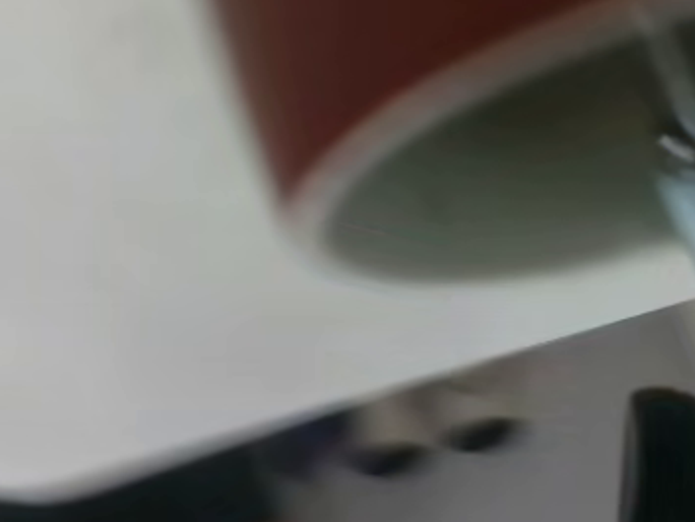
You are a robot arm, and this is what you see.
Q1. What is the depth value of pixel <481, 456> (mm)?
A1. ~1580 millimetres

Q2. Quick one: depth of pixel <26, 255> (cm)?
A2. ~35.7 centimetres

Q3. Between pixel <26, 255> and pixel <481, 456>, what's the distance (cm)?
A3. ~127.7 centimetres

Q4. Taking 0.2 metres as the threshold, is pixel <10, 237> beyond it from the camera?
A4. yep

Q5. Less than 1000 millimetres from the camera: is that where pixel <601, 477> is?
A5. nope

